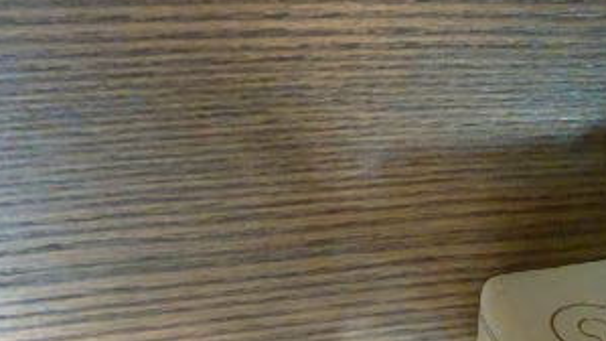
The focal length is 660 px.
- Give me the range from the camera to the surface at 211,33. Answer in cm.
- 8.0 cm.
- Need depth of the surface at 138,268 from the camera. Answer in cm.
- 9.4 cm.
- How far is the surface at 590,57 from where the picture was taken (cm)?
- 8.3 cm.
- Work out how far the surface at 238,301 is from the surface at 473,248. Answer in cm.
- 3.5 cm.
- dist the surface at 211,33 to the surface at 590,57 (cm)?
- 4.8 cm.
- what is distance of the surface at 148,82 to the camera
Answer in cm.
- 8.2 cm.
